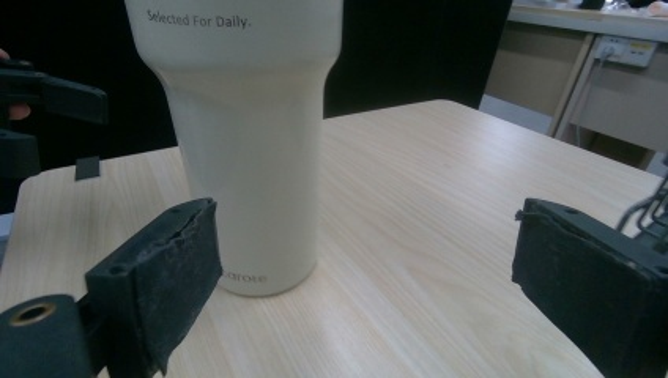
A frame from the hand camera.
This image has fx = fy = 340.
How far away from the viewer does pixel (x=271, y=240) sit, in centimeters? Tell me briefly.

Roughly 19.6 cm from the viewpoint.

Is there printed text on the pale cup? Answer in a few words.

Yes, there is.

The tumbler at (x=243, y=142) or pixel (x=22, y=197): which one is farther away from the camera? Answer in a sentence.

Pixel (x=22, y=197) is the more distant one.

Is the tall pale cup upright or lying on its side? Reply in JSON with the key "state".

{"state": "upright"}

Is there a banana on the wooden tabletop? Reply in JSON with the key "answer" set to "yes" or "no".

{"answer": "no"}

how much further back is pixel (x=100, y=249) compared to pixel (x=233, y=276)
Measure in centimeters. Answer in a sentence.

Pixel (x=100, y=249) sits 3.9 cm further back.

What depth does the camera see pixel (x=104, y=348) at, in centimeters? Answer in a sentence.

The depth is 5.4 cm.

